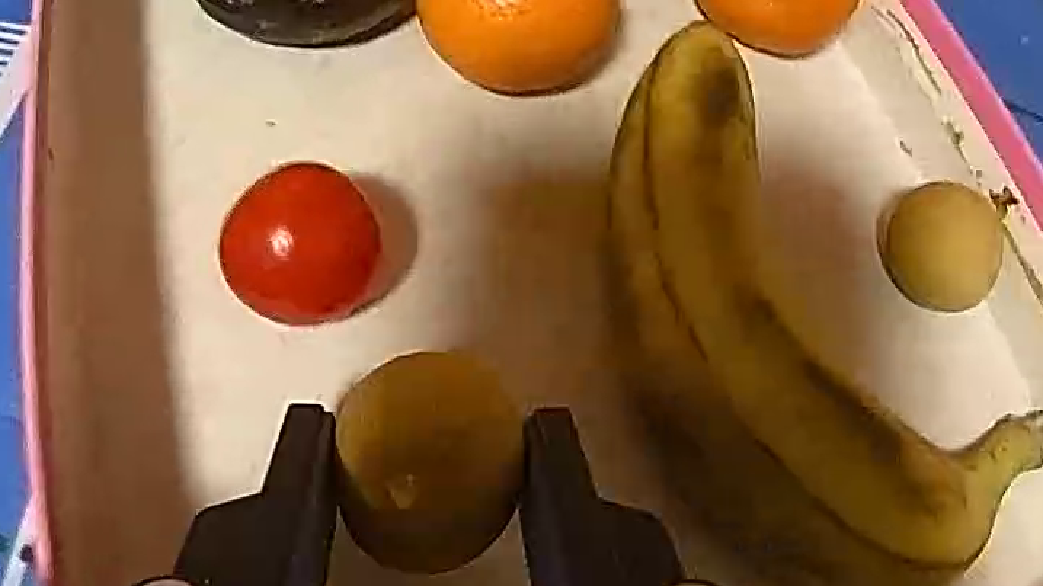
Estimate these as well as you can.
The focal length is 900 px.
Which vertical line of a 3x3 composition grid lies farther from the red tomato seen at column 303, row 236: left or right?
right
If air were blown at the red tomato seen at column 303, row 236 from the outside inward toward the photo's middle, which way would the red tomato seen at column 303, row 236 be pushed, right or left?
right
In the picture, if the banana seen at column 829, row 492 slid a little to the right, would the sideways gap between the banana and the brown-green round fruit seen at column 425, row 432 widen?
yes
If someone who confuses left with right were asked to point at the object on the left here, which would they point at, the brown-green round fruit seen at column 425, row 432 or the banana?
the banana
